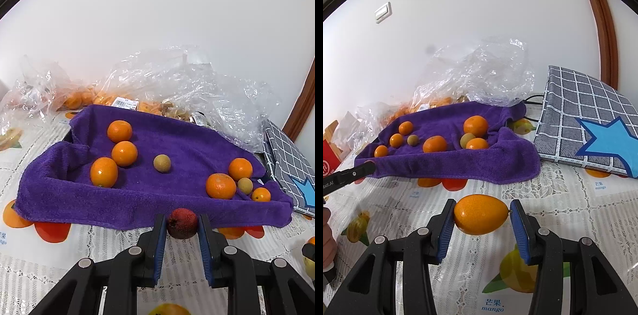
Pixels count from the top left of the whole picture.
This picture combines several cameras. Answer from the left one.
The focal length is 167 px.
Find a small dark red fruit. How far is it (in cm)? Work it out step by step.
Position in the image: (182, 223)
Opposite edges: (182, 208), (182, 239)
Apparent span = 239 - 208 = 31 px
Real span ~ 2.3 cm
Distance = focal length * real span / apparent span = 167 * 2.3 / 31 = 12.4 cm
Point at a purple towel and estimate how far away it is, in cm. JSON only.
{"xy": [157, 202], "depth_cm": 14.8}
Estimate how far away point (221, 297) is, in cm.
12.4
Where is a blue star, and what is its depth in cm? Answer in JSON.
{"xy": [313, 196], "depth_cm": 33.2}
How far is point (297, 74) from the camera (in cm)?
46.1
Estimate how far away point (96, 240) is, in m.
0.130
